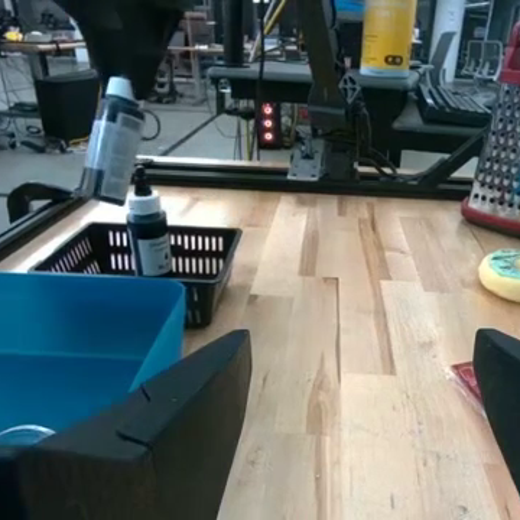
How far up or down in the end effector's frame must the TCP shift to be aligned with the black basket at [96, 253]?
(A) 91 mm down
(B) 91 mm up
A

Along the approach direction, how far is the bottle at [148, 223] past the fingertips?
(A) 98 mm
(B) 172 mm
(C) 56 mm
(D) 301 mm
D

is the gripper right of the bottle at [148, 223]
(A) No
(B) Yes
B

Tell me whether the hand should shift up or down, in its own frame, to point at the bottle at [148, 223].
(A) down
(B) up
A

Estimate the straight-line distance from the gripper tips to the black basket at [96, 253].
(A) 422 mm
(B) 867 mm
A

